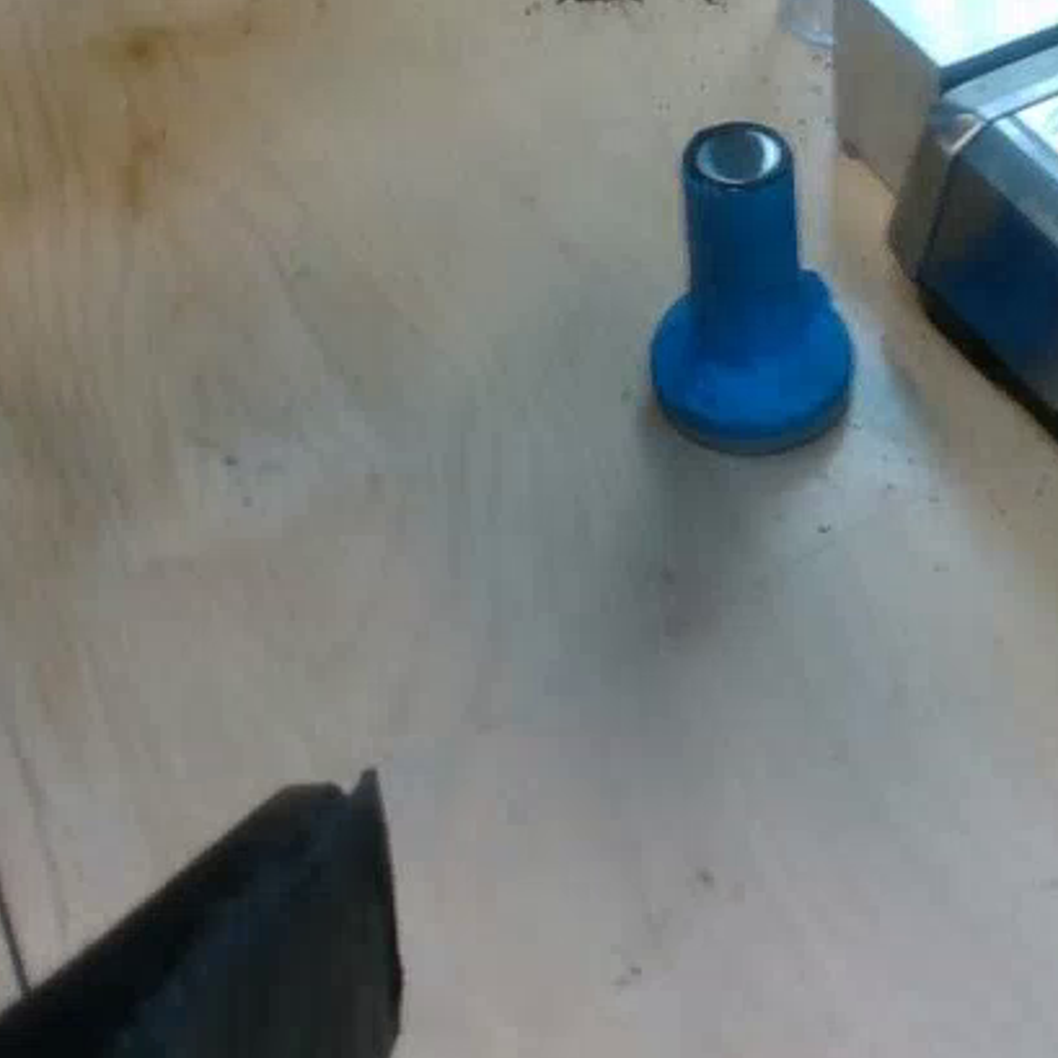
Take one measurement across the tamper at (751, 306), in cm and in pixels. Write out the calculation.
Actual span: about 7.7 cm
Edges: (751, 122), (751, 453)
Span in pixels = 453 - 122 = 331 px
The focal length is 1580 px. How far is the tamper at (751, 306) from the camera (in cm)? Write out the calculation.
Depth = focal length * actual span / span in pixels = 1580 * 7.7 / 331 = 36.8 cm
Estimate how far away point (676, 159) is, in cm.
45.3
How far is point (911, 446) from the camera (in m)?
0.381
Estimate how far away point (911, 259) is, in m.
0.395
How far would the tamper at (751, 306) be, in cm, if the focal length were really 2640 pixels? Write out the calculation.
Depth = focal length * actual span / span in pixels = 2640 * 7.7 / 331 = 61.4 cm
